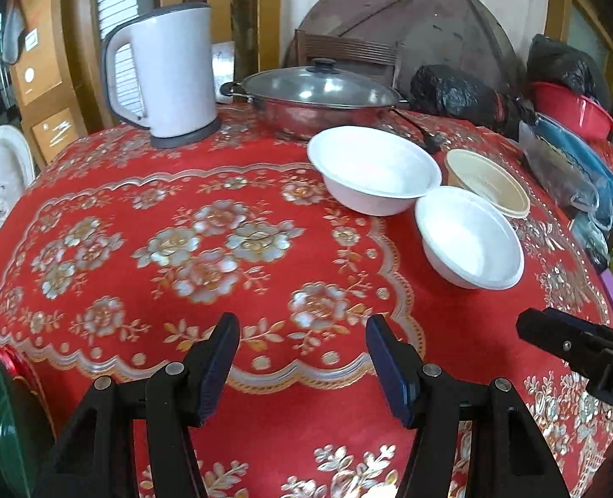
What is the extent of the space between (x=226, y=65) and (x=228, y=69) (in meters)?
0.018

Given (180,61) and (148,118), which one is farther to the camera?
(148,118)

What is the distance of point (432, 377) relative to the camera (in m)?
0.070

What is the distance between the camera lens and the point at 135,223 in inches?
10.07

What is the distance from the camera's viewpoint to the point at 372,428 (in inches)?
5.73

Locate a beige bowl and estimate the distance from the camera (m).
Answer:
(488, 181), 0.334 m

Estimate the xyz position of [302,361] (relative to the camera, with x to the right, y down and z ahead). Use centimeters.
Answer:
(-0.3, 8.2, 17.7)

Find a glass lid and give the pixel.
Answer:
(313, 95)

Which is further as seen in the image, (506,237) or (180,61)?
(180,61)

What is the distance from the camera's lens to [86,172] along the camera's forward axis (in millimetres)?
336

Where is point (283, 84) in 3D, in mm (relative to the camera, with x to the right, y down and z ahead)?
(-42, -309, 418)

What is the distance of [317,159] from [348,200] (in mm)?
54

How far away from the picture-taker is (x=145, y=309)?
0.191 metres

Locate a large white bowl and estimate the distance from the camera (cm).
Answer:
(375, 169), 31.9 cm

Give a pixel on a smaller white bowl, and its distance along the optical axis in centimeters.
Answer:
(469, 236), 25.8 centimeters

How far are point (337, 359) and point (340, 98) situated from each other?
0.453 m

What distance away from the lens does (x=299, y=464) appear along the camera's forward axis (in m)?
0.127

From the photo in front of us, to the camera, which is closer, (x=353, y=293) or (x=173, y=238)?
(x=353, y=293)

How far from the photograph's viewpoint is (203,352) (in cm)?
8.3

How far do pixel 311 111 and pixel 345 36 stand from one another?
754mm

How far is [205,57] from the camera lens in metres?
0.303

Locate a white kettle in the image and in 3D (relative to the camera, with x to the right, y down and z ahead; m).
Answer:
(170, 70), at (-0.200, -0.268, 0.280)
